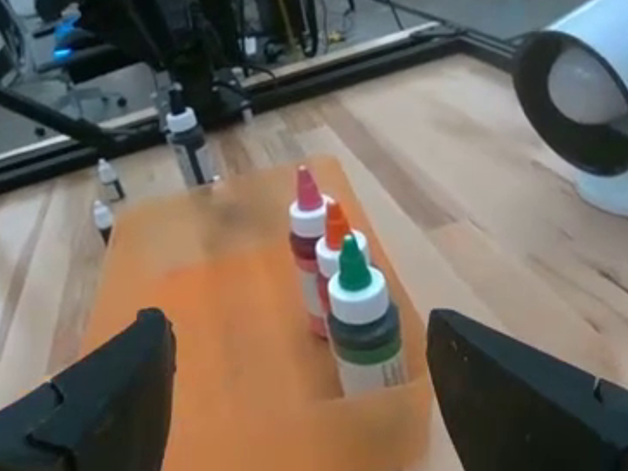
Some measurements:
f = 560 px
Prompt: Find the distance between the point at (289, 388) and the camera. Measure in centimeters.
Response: The point at (289, 388) sits about 35.0 cm away.

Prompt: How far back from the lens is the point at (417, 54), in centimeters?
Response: About 79.8 cm.

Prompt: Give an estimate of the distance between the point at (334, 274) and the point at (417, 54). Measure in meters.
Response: Roughly 0.587 m.

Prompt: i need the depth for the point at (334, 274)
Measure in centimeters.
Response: It's 29.4 cm away.

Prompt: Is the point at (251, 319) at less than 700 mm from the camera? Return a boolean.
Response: True

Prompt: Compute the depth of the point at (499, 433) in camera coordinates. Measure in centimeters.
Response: The depth is 8.5 cm.

